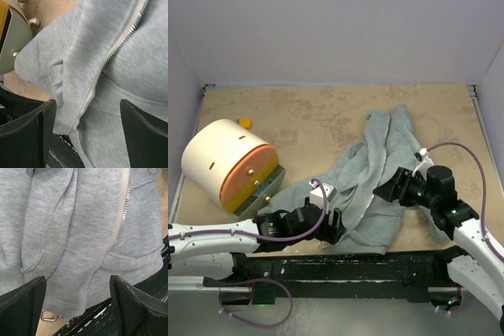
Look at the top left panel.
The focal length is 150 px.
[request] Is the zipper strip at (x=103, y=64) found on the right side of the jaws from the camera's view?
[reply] Yep.
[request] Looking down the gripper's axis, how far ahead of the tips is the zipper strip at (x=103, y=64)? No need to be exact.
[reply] The zipper strip at (x=103, y=64): 0.04 m.
